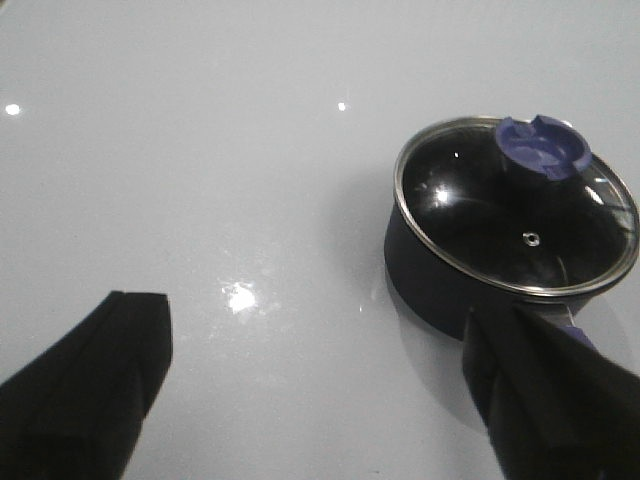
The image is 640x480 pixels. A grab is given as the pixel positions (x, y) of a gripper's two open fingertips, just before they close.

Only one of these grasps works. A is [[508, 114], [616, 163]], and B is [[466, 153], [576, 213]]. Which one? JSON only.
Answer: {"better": "B", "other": "misses"}

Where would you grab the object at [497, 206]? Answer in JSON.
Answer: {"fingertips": [[467, 151], [584, 205]]}

